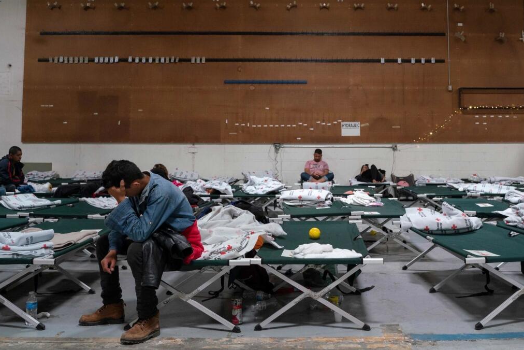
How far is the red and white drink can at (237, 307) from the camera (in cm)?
244.1
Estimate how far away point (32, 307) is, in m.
2.451
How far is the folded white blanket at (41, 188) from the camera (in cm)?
563.5
